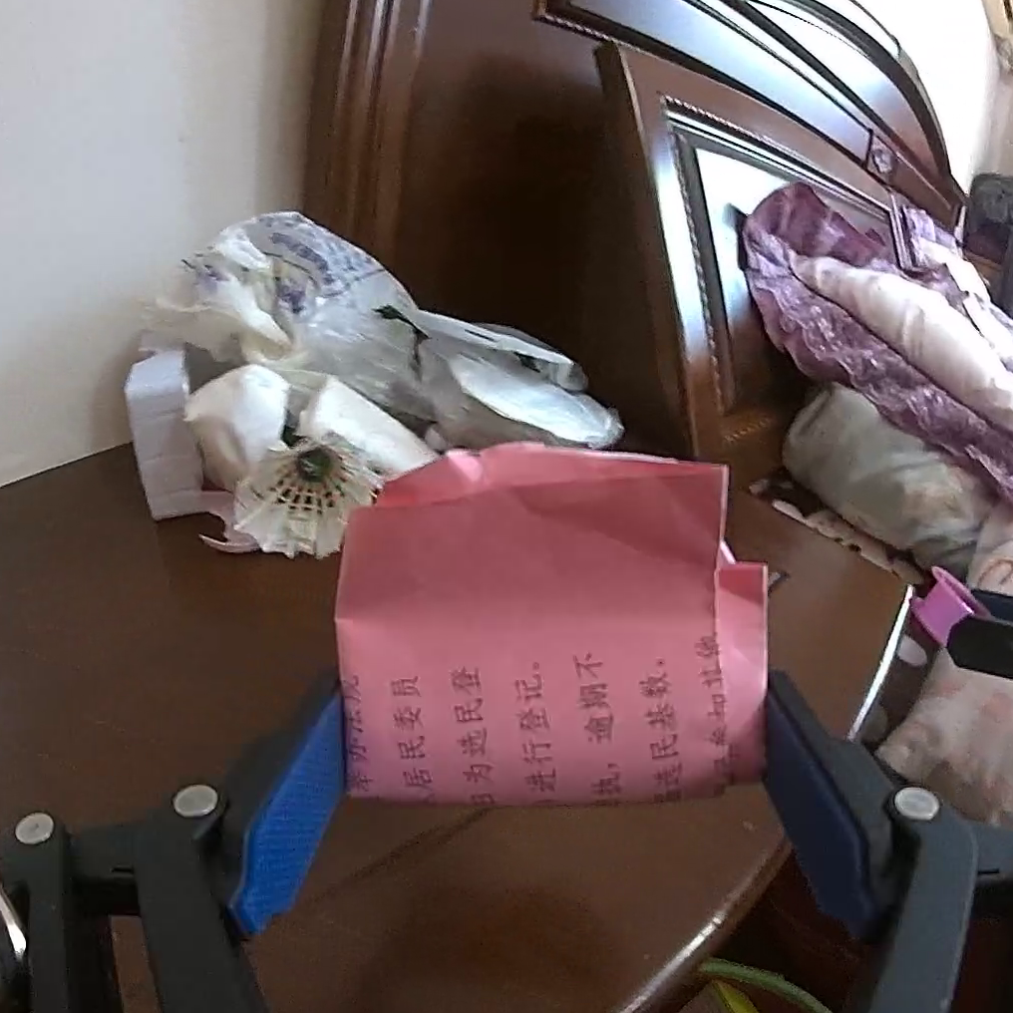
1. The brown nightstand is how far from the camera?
20.1 centimeters
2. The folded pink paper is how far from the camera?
10.4 centimeters
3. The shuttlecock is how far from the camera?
26.8 centimeters
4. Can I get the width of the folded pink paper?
7.7 centimeters
